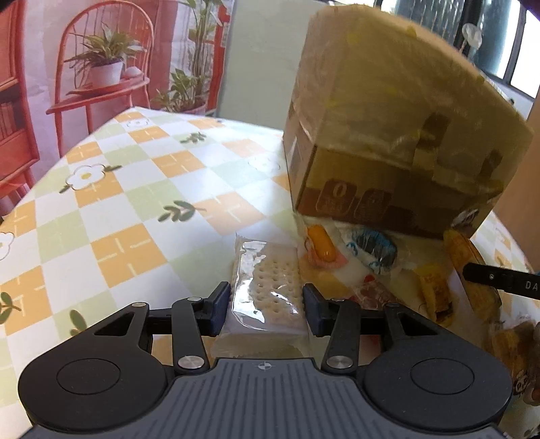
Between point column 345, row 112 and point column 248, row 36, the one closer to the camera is point column 345, row 112.
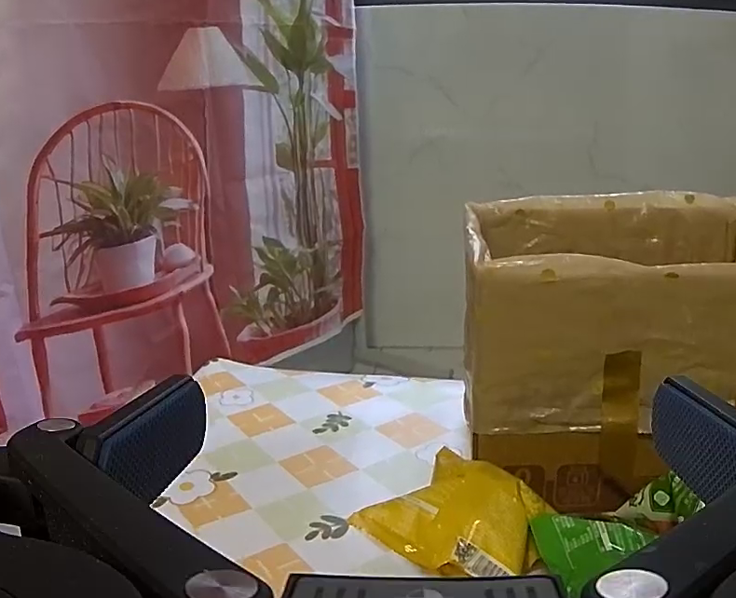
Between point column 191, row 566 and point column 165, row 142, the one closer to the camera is point column 191, row 566.
